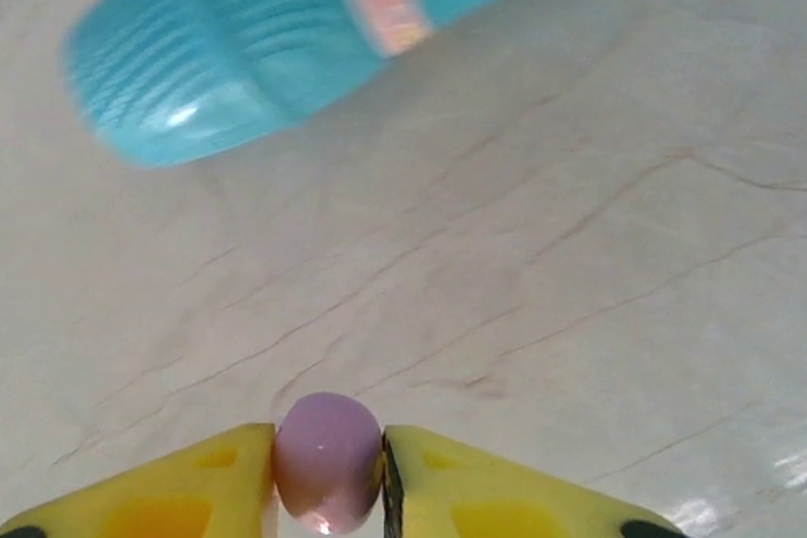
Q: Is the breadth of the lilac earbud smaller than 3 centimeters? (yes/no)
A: yes
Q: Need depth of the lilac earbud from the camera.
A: Its depth is about 8.0 centimeters.
